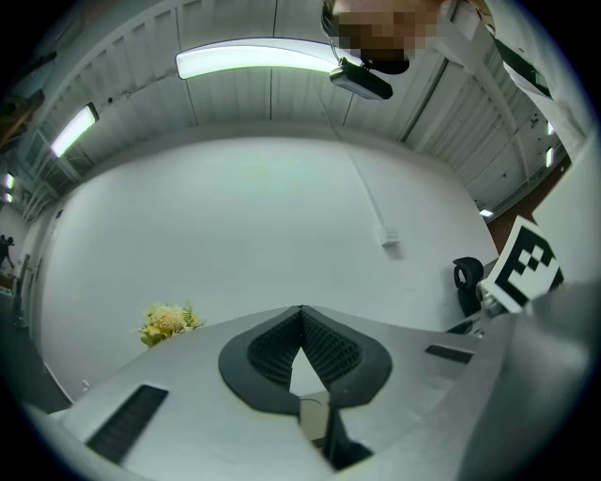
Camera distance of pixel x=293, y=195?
0.676m.

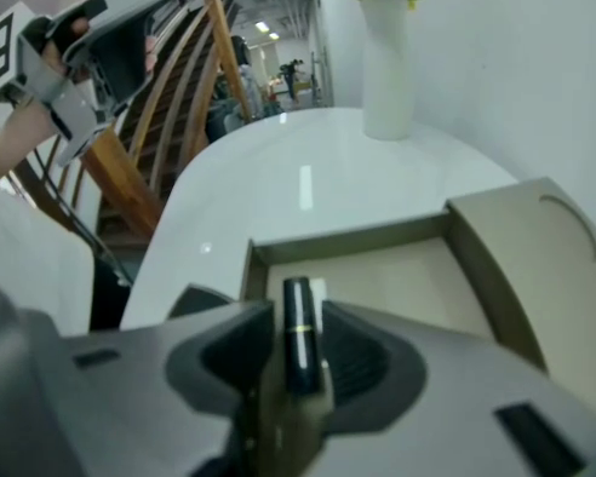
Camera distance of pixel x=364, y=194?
0.211m.

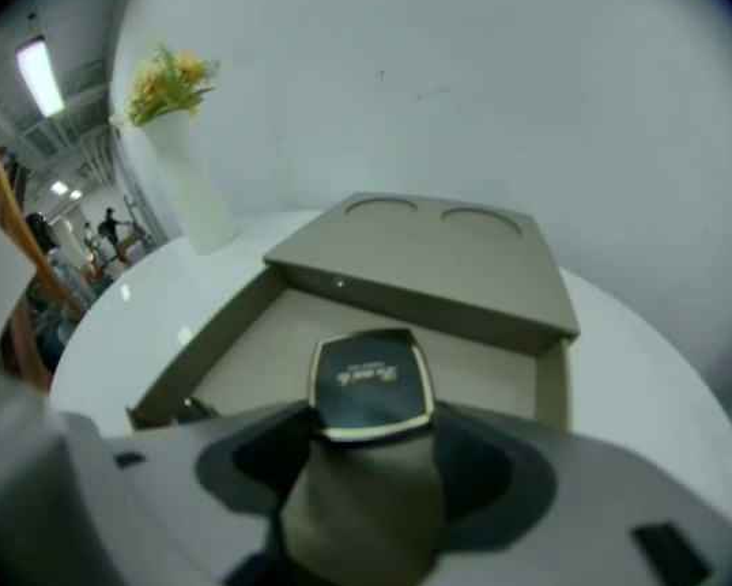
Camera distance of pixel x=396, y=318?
0.159m.

